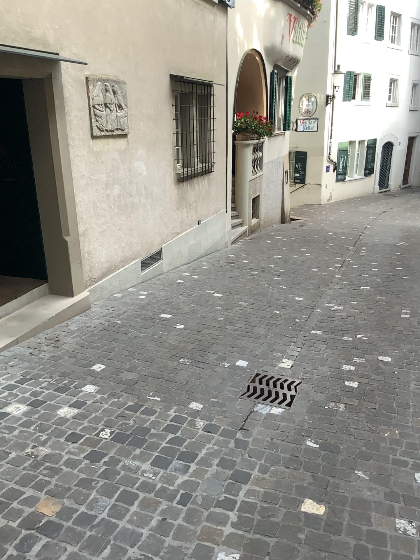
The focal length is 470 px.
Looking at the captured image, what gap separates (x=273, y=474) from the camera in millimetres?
2441

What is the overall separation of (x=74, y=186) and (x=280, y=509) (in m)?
3.80

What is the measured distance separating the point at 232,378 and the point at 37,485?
1.70 m

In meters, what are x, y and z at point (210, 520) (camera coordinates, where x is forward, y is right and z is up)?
(2.11, 0.00, -1.12)

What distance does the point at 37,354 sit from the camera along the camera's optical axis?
378 centimetres

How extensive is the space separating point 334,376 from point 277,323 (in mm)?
1261

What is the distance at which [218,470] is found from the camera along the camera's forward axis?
2.47 m

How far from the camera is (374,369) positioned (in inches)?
149

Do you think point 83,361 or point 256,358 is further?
point 256,358

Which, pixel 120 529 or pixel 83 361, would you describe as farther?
pixel 83 361

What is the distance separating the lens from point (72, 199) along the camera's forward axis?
477 centimetres

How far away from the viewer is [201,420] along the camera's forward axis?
296cm

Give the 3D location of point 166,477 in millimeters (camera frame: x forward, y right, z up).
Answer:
(2387, -220, -1042)

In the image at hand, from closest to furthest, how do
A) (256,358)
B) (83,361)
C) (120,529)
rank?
1. (120,529)
2. (83,361)
3. (256,358)

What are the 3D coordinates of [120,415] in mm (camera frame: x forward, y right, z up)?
(2941, -561, -896)

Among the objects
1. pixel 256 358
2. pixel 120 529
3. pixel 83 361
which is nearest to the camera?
pixel 120 529

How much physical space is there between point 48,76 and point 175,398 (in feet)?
9.99

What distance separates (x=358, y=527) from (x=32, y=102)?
4.23 m

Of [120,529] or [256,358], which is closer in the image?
[120,529]

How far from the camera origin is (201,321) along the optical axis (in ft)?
15.8

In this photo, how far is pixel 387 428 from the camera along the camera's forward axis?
2.90m

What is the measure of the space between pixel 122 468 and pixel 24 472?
0.49 m

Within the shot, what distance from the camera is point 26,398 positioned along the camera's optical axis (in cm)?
308
